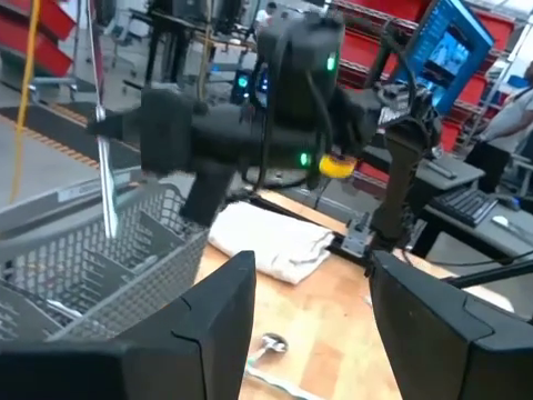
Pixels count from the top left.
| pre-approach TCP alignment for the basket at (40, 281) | left by 26.2 centimeters, then down by 14.4 centimeters |
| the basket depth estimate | 36.5 centimeters |
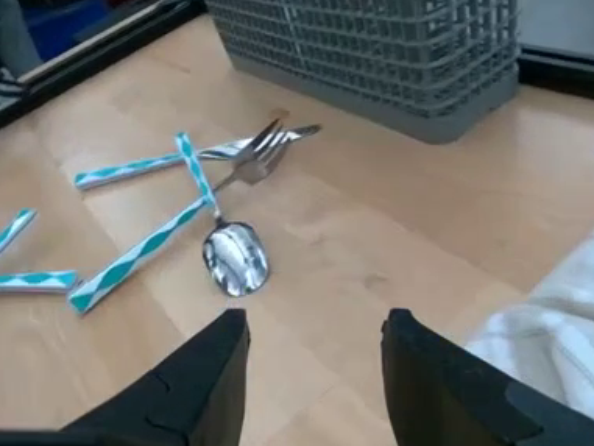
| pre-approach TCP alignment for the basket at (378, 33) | right by 6.0 centimeters, then up by 6.8 centimeters |
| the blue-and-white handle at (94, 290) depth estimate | 33.4 centimeters |
